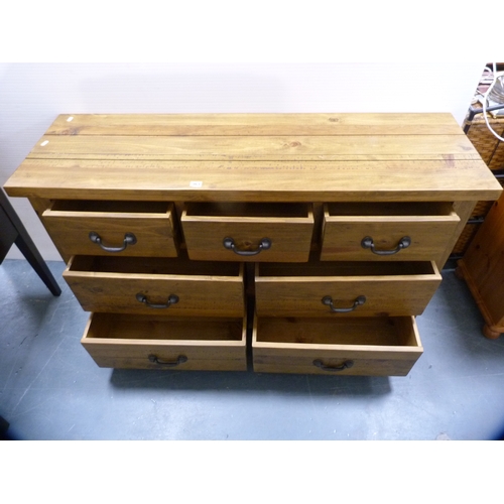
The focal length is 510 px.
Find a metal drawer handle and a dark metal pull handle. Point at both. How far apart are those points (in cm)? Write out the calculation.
Metal drawer handle: at (385, 252), depth ≈ 139.6 cm
Dark metal pull handle: at (113, 249), depth ≈ 141.4 cm
Gap across the image ≈ 75.7 cm
Depth gap = 141.4 − 139.6 = 1.8 cm
Distance = √(gap across the image² + depth gap²) = √(75.7² + 1.8²) = 75.7 cm
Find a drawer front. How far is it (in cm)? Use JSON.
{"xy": [346, 288], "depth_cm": 147.8}
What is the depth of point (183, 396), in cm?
174.9
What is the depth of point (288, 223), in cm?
132.5
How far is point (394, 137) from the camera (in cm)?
148.8
